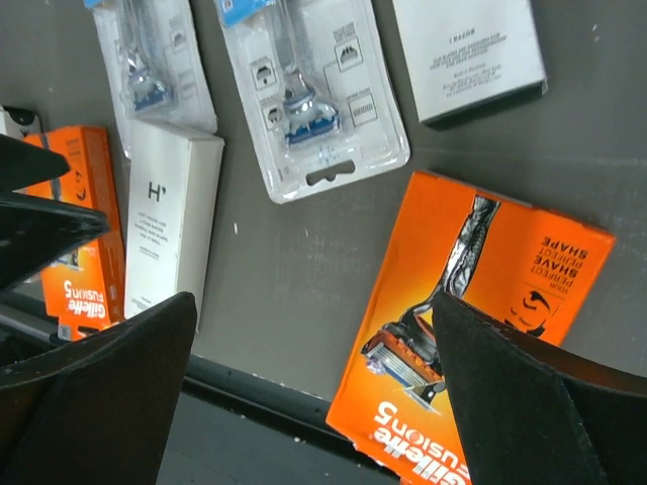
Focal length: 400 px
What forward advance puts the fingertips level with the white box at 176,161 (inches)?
5.3 inches
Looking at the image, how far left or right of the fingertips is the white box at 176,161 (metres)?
0.095 metres left
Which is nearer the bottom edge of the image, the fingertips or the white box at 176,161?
the fingertips
